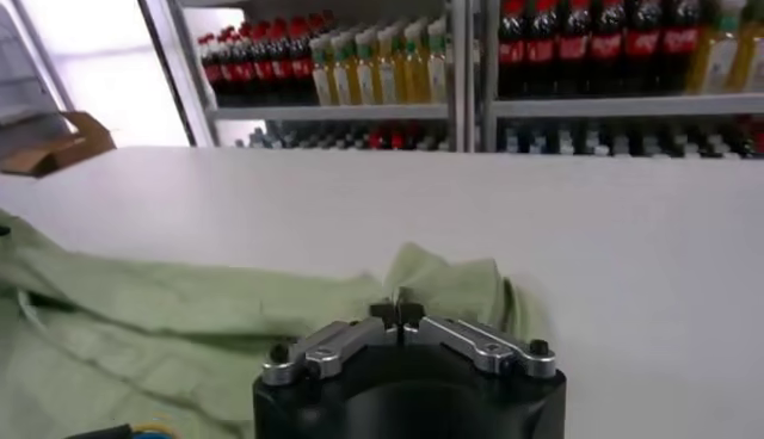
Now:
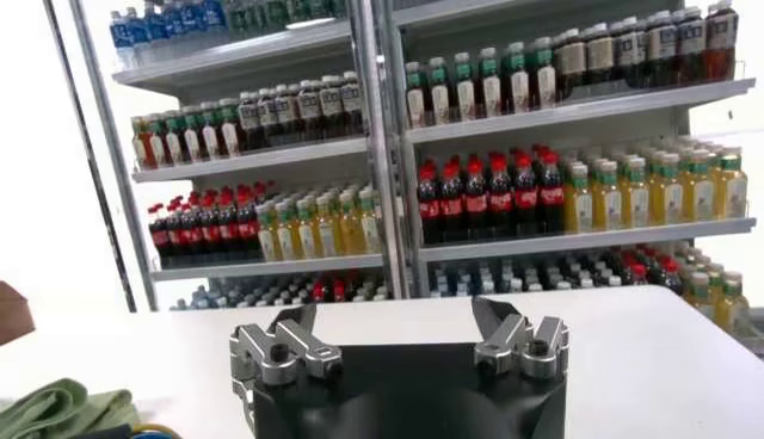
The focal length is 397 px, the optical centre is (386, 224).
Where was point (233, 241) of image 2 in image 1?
[286, 80]
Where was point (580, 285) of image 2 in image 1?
[683, 159]
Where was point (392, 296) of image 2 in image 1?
[454, 151]
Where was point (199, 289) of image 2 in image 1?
[256, 131]
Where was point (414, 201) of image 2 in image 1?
[494, 42]
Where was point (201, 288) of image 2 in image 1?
[258, 130]
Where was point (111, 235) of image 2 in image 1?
[165, 68]
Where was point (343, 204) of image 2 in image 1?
[408, 42]
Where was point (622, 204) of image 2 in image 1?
out of view
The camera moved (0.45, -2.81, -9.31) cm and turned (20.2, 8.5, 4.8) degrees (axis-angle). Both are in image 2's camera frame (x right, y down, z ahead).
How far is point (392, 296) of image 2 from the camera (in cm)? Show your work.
Same point in image 1: (454, 151)
Lens distortion: small
With the camera's turn undone = (454, 151) rotated by (-20.2, -8.5, -4.8) degrees = (393, 290)
Shift in y = 290 - 296 = -6 px, too small to triangulate
Estimated depth ≈ 116.1 cm
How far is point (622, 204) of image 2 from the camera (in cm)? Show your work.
Same point in image 1: out of view, so can't triangulate
Estimated depth ≈ 109.0 cm
